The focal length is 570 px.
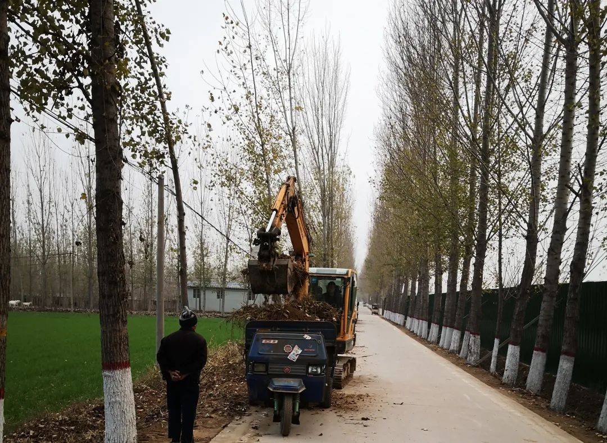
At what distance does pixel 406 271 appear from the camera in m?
45.4

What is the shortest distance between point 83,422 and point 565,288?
1304cm

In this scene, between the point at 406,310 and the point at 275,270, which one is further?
the point at 406,310

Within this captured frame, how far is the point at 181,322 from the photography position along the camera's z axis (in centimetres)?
771

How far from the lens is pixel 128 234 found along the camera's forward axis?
56625 mm

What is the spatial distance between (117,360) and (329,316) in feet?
18.1

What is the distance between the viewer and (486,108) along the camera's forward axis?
17.6m

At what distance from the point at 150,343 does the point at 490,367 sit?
1582cm

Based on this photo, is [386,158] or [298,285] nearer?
[298,285]

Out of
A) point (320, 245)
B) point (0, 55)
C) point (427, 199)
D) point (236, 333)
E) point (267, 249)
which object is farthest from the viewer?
point (320, 245)

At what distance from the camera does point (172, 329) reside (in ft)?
120

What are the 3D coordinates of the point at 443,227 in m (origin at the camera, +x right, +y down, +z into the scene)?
(5.08, 0.21, 20.75)

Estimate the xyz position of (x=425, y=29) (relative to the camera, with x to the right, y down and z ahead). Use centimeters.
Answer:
(449, -705, 2102)

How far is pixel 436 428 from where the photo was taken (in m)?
9.28

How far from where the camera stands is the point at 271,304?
11.6 m

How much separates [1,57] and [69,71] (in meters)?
1.28

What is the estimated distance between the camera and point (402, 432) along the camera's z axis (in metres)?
8.91

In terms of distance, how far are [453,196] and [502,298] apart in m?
3.90

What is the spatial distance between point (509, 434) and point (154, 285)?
64.9 meters

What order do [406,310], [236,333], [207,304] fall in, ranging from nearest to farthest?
1. [236,333]
2. [406,310]
3. [207,304]

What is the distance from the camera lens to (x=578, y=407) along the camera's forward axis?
1255cm

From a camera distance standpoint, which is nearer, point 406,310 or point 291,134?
point 291,134

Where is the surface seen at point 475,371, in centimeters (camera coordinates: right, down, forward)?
(555, 485, 1845)
